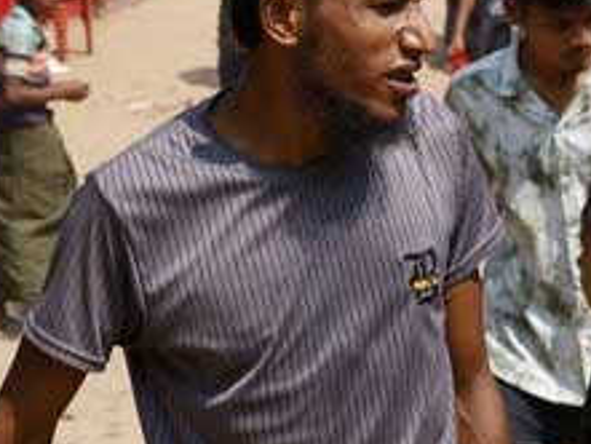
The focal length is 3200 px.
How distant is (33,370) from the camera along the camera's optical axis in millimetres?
4124

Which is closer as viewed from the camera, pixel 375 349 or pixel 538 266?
pixel 375 349

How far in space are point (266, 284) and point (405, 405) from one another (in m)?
0.24

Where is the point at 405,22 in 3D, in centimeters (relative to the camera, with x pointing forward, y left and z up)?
(404, -14, 25)

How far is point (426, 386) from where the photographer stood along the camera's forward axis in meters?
4.09

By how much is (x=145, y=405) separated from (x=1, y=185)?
7863 millimetres

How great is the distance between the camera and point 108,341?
13.3 feet

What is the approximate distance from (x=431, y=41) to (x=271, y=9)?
0.21 m

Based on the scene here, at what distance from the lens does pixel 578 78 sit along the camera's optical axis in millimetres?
6226

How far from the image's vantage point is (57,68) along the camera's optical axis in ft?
38.4

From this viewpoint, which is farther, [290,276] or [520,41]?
[520,41]

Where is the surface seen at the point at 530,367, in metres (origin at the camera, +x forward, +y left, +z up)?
(6.17, -0.45, -0.28)

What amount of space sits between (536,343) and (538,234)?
0.22 metres

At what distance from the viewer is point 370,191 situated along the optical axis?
160 inches

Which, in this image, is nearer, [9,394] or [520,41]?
[9,394]

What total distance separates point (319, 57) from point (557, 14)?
2.10 meters

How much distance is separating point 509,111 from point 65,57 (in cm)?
1337

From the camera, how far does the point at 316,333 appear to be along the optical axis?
4.01 meters

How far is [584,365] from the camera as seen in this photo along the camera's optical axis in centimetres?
613

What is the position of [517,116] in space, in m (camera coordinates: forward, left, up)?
(6.25, -0.43, 0.21)

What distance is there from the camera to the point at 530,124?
6.24m
